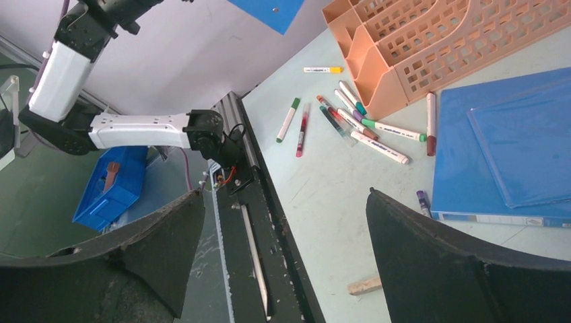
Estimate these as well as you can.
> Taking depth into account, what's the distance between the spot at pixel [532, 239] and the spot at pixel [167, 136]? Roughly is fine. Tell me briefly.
Best guess: 604 mm.
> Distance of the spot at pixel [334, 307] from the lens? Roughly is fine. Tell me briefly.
395 mm or so.
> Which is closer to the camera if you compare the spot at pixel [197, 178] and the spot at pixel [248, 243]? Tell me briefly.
The spot at pixel [248, 243] is nearer.
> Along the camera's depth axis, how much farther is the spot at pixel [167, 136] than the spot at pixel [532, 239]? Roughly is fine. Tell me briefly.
That's about 284 mm.
